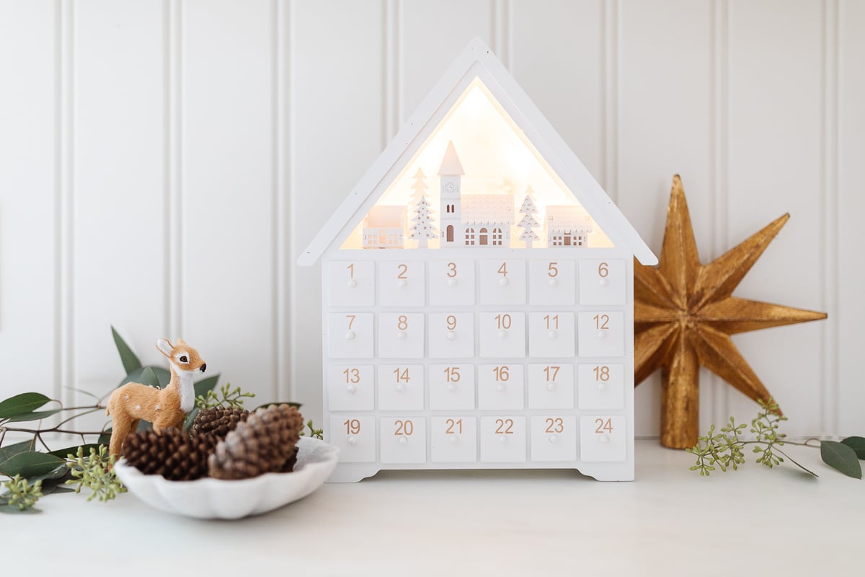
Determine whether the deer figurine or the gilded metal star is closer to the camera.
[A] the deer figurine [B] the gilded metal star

A

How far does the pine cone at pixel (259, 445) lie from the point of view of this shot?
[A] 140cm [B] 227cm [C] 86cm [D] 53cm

D

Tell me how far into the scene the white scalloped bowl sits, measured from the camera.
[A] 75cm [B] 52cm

B

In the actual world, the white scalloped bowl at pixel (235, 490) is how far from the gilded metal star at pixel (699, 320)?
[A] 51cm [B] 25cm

A

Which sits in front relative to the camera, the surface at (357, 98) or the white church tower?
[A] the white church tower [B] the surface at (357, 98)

A

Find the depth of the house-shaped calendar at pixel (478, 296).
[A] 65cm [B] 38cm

A

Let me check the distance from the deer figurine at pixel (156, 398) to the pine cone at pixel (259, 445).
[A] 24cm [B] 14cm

B

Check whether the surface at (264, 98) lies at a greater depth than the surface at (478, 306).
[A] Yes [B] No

A

